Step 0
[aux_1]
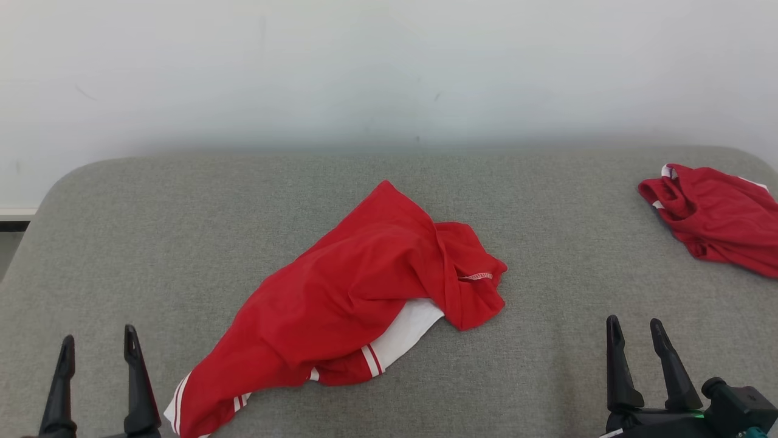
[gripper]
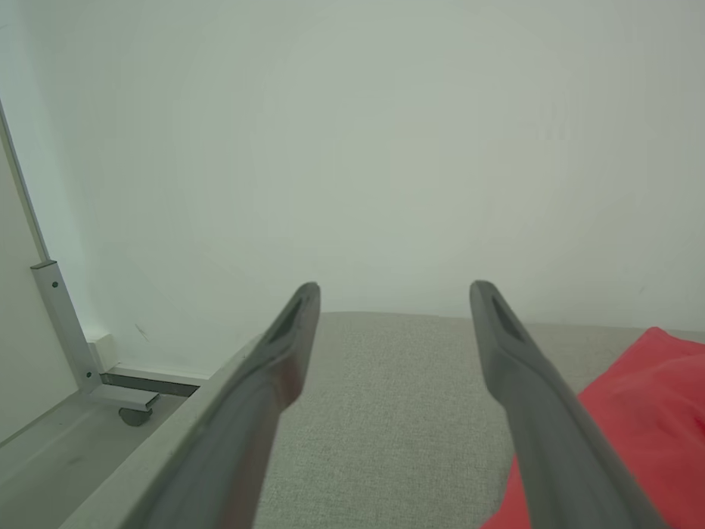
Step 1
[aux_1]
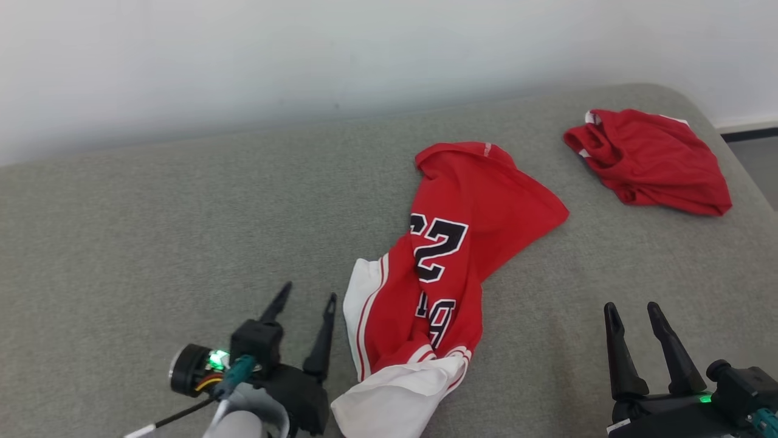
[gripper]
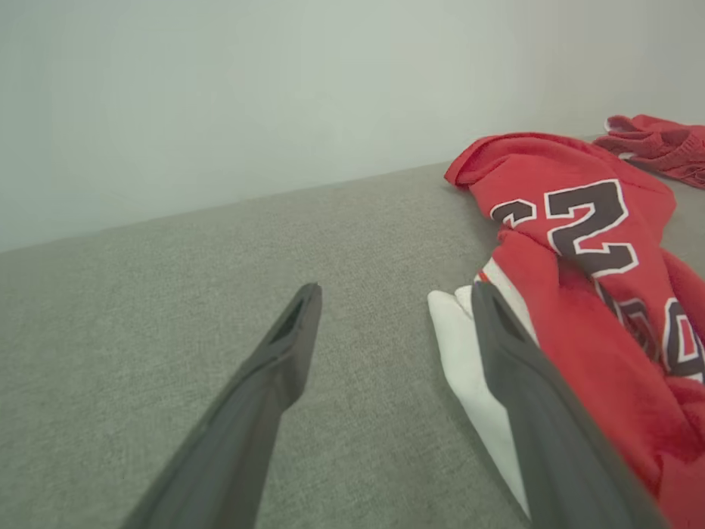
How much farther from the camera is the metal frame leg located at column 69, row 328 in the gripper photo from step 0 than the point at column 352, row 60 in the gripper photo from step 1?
30.2 cm
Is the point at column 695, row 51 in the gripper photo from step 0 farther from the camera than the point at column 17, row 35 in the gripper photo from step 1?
yes
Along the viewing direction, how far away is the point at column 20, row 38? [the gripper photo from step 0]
71.2 cm
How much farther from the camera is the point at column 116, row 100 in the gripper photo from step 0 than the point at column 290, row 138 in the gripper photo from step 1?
23.0 cm
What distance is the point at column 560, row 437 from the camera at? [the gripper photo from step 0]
5.9 cm
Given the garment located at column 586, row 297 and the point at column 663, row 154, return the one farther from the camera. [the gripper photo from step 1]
the point at column 663, row 154
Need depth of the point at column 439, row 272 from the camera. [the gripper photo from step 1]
24.3 cm
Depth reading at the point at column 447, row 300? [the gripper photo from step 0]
66.4 cm
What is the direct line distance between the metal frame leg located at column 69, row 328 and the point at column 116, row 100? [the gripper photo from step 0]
47.2 cm
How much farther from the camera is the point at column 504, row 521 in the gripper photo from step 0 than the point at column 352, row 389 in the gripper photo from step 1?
3.7 cm
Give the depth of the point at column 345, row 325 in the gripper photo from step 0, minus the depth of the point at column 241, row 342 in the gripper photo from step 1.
31.7 cm
